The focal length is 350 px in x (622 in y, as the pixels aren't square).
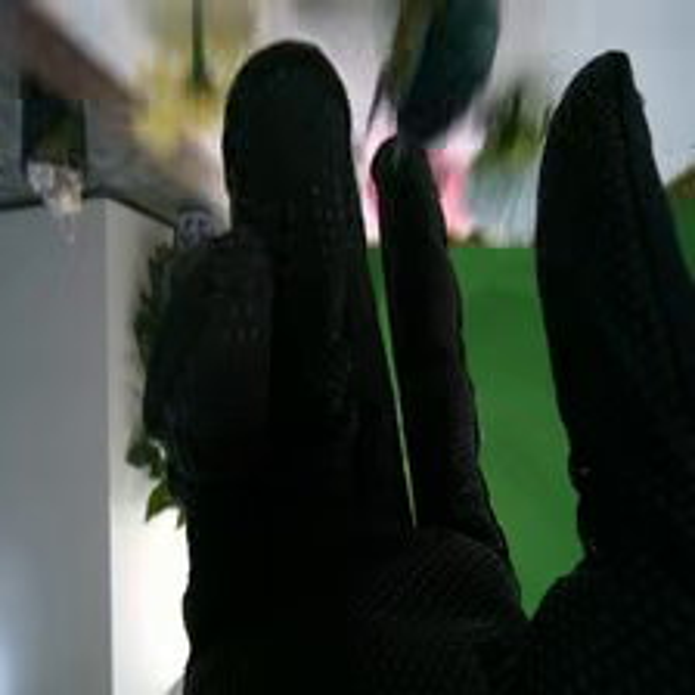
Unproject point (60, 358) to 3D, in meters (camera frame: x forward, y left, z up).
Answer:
(2.441, 2.041, -0.053)

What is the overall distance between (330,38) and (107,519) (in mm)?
2945

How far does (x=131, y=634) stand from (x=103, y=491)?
0.689m

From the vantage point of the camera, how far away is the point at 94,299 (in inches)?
95.97

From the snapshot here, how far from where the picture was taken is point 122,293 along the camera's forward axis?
2.538 meters

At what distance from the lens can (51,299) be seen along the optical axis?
8.042 feet

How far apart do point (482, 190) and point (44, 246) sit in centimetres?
321.8

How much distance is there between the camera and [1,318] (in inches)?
97.28

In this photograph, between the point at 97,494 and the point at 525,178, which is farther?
the point at 97,494

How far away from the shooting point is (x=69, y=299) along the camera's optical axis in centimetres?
244.5

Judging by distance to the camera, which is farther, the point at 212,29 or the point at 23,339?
the point at 23,339

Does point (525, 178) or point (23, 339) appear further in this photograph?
point (23, 339)

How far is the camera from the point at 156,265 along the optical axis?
2843 mm

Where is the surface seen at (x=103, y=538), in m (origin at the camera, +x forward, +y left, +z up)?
(2.420, 1.721, -0.758)

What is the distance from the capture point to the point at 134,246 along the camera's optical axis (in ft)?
8.649

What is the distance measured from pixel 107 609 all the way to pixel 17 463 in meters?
0.864

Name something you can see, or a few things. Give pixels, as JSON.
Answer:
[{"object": "teal flower", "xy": [451, 69]}]

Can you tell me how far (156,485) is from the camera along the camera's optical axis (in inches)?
111.69
